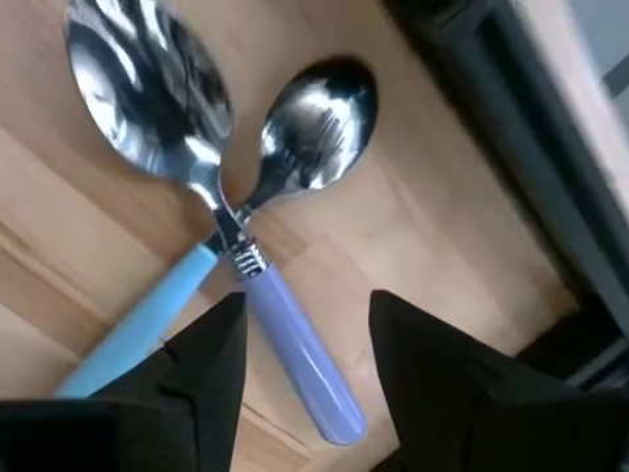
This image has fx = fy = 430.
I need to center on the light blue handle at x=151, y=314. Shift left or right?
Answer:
left
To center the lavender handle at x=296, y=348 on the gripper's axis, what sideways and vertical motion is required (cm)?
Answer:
0.2 cm left; 2.8 cm down
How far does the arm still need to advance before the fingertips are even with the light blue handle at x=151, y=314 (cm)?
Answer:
1.8 cm
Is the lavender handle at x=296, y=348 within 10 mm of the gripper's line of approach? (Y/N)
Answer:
N
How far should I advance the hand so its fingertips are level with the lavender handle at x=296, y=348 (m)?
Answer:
0.023 m
